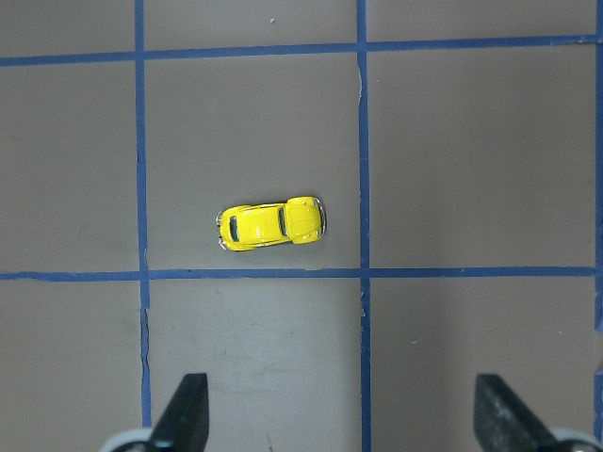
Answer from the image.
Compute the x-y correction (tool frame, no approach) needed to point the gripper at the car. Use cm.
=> Left 2.0 centimeters, up 3.5 centimeters
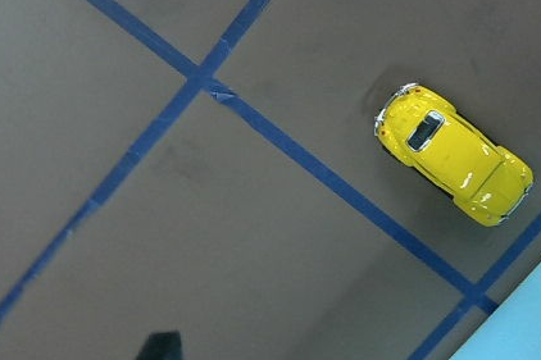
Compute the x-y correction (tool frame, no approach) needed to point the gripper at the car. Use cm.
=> Right 5.1 centimeters, up 3.9 centimeters
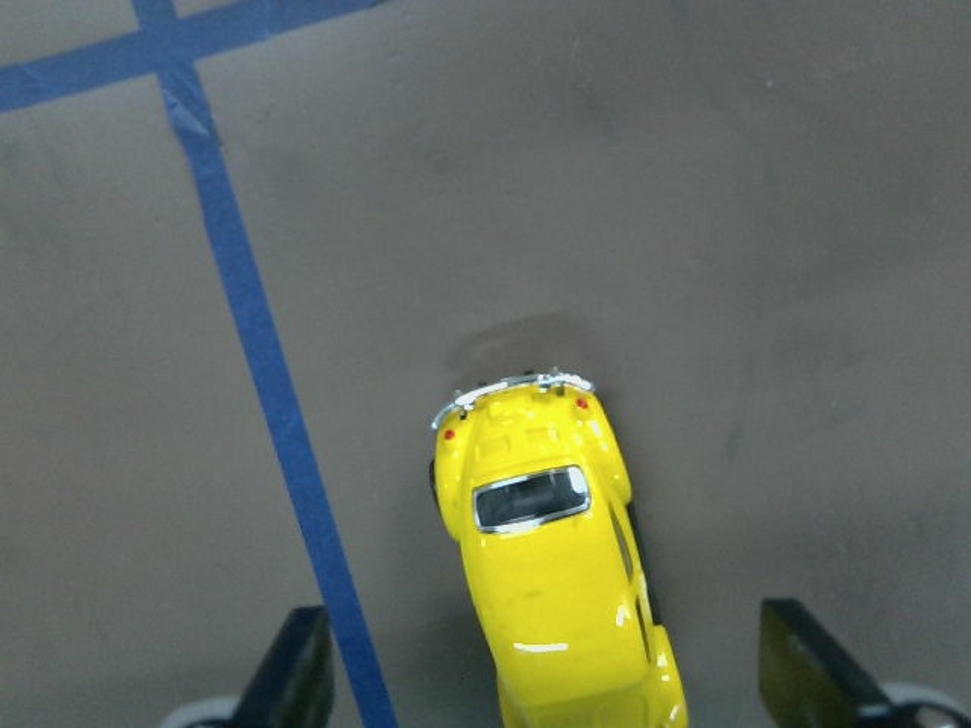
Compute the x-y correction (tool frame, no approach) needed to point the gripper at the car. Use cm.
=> Left 0.3 centimeters, up 3.2 centimeters
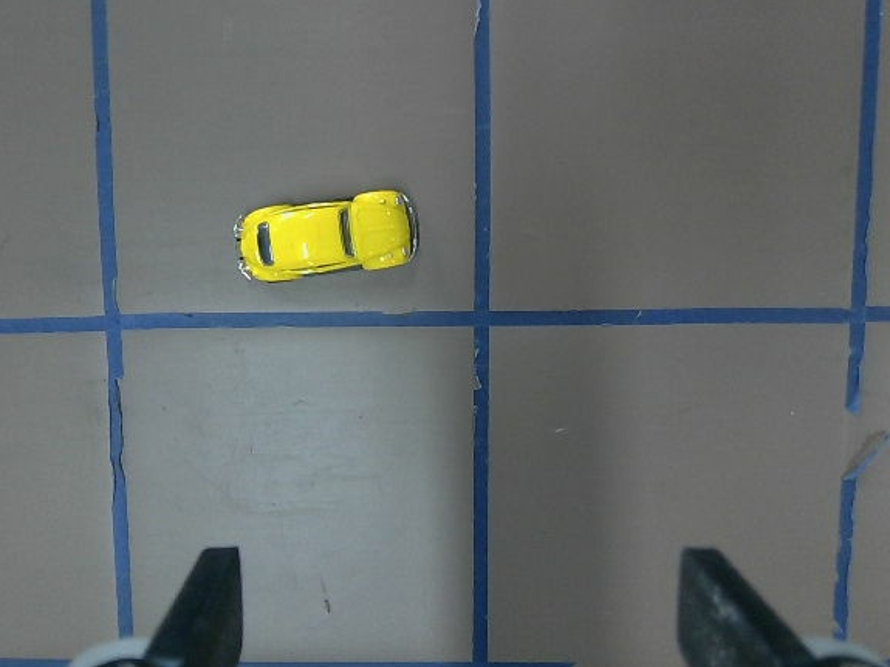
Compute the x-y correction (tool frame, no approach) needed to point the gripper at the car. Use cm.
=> Left 3.1 centimeters, up 7.4 centimeters
